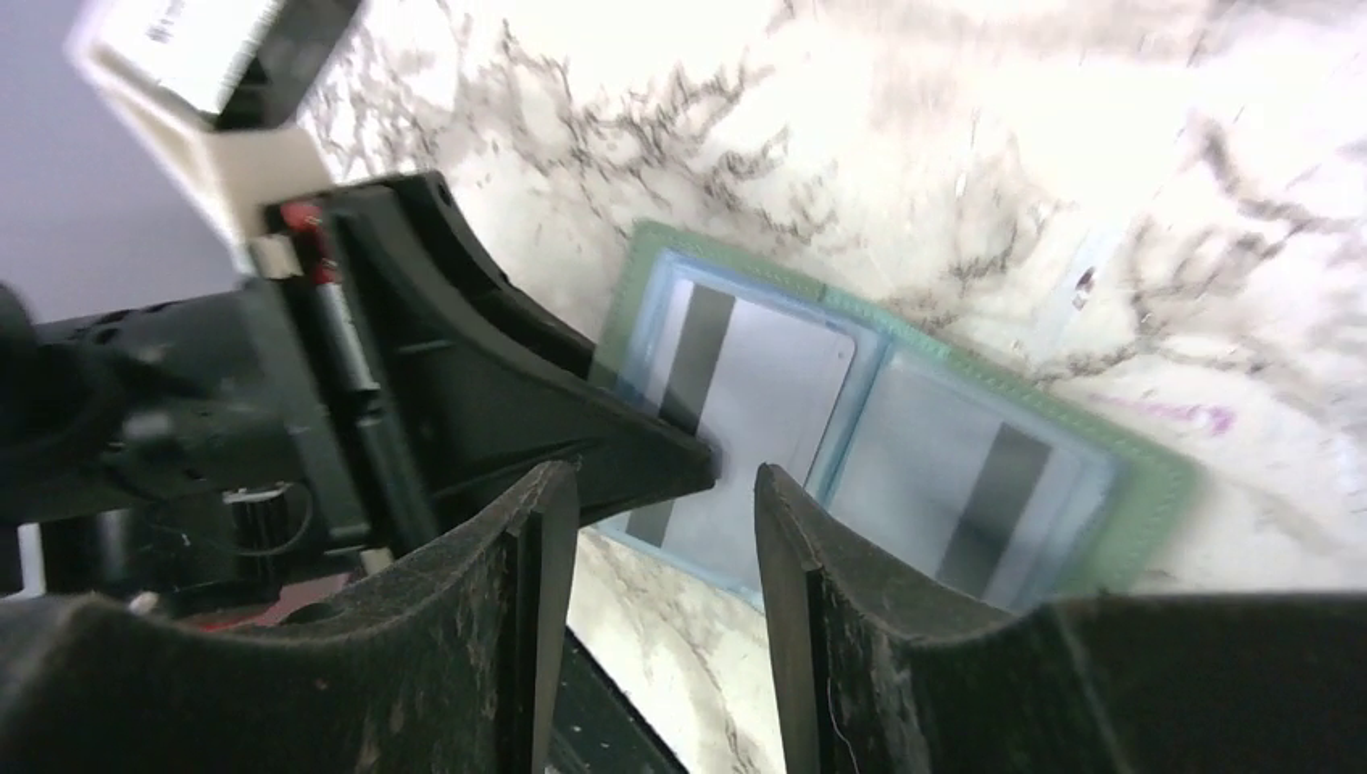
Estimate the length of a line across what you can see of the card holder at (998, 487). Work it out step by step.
Physical span ≈ 14.8 cm
Edges: (597, 352), (1097, 588)
Apparent span = √((1097 − 597)² + (588 − 352)²) = 553 px
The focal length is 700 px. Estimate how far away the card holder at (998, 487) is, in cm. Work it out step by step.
Distance from the camera = focal length × physical span ÷ apparent span = 700 × 14.8 ÷ 553 = 18.7 cm
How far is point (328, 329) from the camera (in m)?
0.166
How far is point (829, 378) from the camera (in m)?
0.195
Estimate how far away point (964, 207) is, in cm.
17.6
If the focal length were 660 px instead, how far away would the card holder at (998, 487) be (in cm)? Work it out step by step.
Distance from the camera = focal length × physical span ÷ apparent span = 660 × 14.8 ÷ 553 = 17.7 cm
